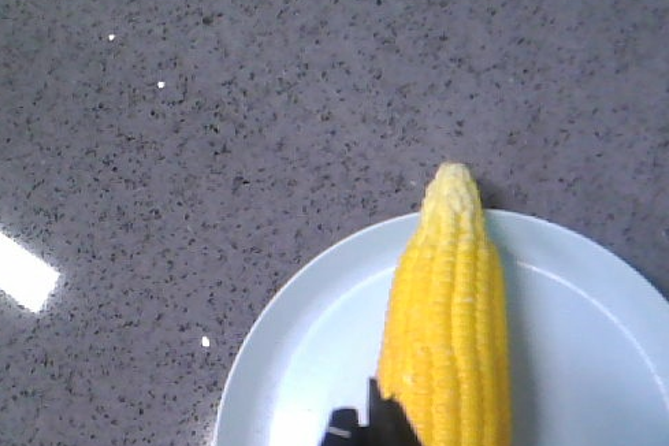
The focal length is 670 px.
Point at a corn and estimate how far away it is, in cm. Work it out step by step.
Location: (442, 364)
Endpoints: (380, 353), (507, 351)
Size in pixels = √((507 − 380)² + (353 − 351)²) = 127 px
Actual size ≈ 4.4 cm
Distance = focal length × actual size ÷ size in pixels = 670 × 4.4 ÷ 127 = 23.2 cm
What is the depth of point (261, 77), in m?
0.33
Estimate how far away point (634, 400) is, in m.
0.24
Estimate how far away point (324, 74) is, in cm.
32.0
